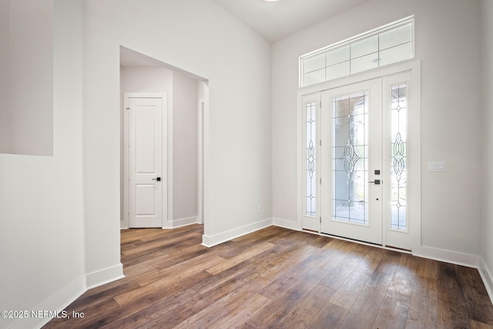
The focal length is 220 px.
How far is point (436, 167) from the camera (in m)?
2.79
